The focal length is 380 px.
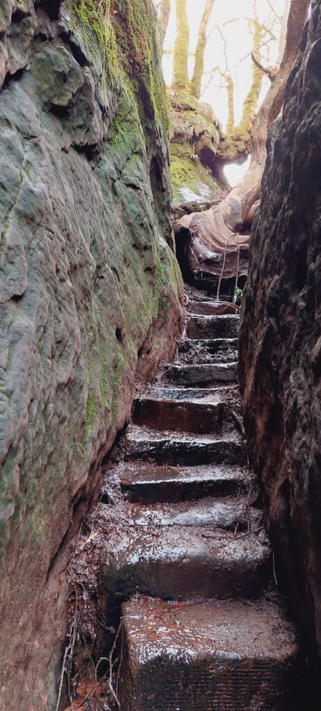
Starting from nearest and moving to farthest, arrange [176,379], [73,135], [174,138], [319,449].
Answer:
[319,449], [73,135], [176,379], [174,138]

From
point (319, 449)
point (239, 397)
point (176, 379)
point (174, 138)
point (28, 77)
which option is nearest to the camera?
point (319, 449)

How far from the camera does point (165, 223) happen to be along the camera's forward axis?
17.1 ft

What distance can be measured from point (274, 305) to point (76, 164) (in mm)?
1422

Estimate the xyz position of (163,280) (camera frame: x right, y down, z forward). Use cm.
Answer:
(4, -89, 452)

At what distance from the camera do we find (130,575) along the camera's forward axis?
185cm

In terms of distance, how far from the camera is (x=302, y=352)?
66.4 inches

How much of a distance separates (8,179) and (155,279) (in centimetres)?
291

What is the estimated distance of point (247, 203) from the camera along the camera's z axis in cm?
780

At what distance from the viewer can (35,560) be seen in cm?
144

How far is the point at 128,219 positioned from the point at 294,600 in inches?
118

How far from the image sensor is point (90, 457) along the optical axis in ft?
6.77

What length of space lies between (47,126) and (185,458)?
84.8 inches

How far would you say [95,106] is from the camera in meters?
2.51

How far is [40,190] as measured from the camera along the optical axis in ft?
5.16

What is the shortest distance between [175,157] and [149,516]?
1088cm

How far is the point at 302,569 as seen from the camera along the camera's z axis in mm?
1618

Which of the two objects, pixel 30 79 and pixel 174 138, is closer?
pixel 30 79

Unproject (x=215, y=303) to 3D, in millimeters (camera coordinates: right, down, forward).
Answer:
(865, -822, 5941)

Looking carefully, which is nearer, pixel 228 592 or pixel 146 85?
pixel 228 592

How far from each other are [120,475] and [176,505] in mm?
411

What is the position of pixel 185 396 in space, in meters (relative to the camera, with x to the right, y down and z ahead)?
(0.23, 0.38, 3.47)

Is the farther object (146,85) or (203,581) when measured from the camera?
(146,85)
